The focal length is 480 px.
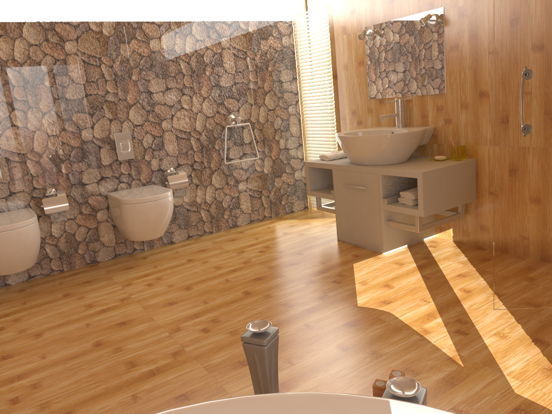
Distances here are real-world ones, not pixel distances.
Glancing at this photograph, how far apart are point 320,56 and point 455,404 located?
332 centimetres

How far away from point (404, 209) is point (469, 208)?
0.51 m

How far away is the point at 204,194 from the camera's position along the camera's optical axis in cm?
395

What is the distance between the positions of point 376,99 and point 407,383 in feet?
9.51

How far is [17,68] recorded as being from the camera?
3111mm

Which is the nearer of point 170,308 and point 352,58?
point 170,308

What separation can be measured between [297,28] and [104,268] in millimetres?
2603

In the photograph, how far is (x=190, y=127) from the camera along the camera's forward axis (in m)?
3.81

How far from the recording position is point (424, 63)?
10.4 ft

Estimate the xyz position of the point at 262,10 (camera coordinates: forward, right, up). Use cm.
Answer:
(402, -11, 165)

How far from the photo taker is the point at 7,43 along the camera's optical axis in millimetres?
3065

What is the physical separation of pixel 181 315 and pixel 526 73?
197 cm

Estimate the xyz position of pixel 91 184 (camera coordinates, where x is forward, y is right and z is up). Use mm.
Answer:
(3460, -1332, 162)

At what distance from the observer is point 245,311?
8.20 ft

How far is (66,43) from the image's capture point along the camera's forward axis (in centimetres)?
325

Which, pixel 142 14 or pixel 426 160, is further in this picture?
pixel 142 14

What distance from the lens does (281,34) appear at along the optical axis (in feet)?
13.6

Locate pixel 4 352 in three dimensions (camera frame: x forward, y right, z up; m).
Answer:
(2.32, -1.32, -0.71)

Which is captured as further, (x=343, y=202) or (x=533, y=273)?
(x=343, y=202)

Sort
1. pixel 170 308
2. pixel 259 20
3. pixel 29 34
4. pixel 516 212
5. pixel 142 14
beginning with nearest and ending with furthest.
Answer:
1. pixel 516 212
2. pixel 170 308
3. pixel 29 34
4. pixel 142 14
5. pixel 259 20

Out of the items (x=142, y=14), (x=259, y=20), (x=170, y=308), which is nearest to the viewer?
(x=170, y=308)

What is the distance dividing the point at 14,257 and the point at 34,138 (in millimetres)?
852

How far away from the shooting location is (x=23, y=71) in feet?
10.3
